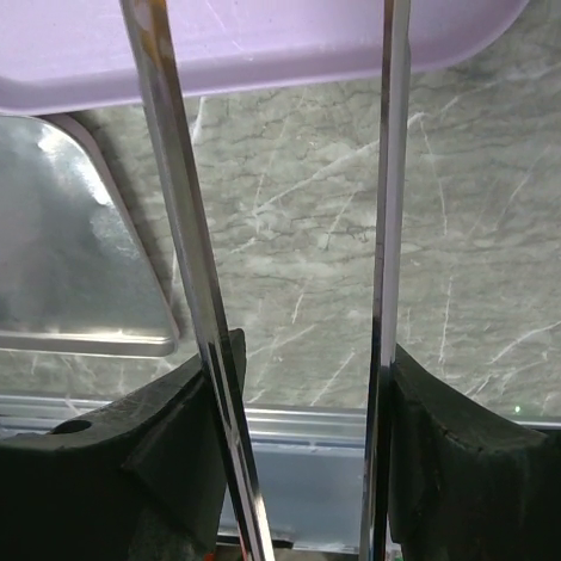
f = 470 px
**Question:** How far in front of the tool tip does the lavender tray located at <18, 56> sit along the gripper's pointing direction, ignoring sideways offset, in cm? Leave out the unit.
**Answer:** 9.9

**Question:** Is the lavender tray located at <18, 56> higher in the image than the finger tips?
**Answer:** yes

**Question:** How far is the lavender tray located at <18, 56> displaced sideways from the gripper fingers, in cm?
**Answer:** 11.2 to the left

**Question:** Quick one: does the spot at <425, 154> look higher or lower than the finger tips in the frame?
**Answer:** higher

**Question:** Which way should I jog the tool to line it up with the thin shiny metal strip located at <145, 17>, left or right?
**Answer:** left

